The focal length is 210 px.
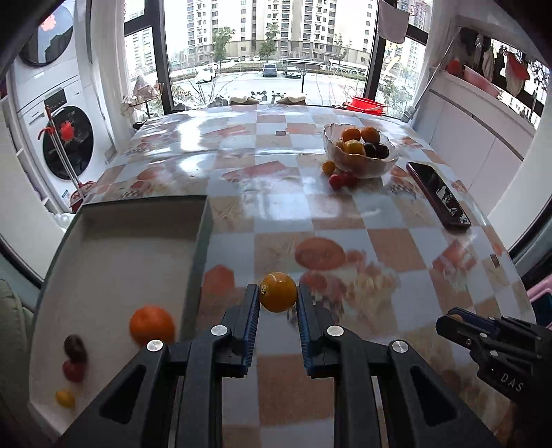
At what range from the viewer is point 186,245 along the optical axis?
0.20 meters

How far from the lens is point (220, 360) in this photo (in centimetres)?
6.5

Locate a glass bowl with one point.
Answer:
(376, 166)

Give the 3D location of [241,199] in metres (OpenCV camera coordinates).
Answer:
(-0.044, -0.044, 0.254)

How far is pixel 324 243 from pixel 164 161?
29.5cm

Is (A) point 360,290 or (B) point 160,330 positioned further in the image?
(A) point 360,290

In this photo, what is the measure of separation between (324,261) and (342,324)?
6.4cm

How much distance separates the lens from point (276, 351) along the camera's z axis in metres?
0.15

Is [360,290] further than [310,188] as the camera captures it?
No

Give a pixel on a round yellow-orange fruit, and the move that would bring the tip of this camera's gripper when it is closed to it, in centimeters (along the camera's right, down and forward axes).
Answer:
[278, 291], offset (0.0, -0.6, -2.4)

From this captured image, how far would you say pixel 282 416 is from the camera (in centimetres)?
11.5

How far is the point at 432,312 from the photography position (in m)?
0.17

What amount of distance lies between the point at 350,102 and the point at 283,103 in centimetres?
54.3

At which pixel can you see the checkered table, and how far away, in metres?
[331,213], 0.245 metres

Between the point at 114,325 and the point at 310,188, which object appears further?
the point at 310,188

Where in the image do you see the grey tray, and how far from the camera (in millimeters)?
(114, 247), 196 millimeters

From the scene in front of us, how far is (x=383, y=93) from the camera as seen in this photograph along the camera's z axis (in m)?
1.54

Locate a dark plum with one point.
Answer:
(75, 347)

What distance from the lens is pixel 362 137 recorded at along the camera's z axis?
0.30m

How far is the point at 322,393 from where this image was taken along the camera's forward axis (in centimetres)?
12.7

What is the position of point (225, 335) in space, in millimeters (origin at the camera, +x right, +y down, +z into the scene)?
(-20, 39, 74)

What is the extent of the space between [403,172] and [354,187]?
131mm

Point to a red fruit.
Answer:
(73, 370)
